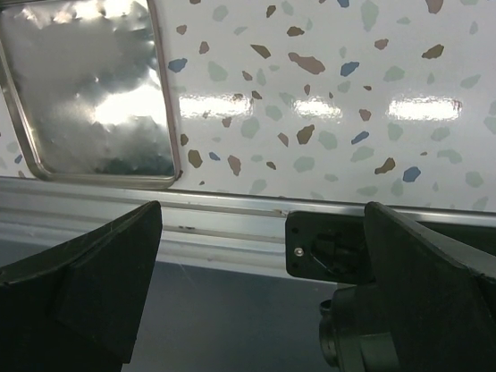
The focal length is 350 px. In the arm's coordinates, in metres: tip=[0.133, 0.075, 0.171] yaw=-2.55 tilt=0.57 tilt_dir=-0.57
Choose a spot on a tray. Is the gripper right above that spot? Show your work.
Tray: at (76, 53)
Where the gripper would land: (312, 121)
Gap right in the picture ~ -0.226 m
Gap up in the picture ~ 0.054 m
Picture right, in the arm's axes = (cos(yaw), sin(yaw)) = (cos(-2.55), sin(-2.55)) = (-0.830, -0.558)
Picture up, in the arm's axes = (-sin(yaw), cos(yaw)) = (0.558, -0.830)
Move = gap right * picture right + gap up * picture up = -0.226 * (-0.830, -0.558) + 0.054 * (0.558, -0.830) = (0.218, 0.081) m
Goal = tip + move = (0.133, 0.075) + (0.218, 0.081) = (0.351, 0.156) m
Distance to move = sqrt(0.218**2 + 0.081**2) = 0.233 m
Lined up (within 0.02 m)? 0.233 >= 0.02, so no
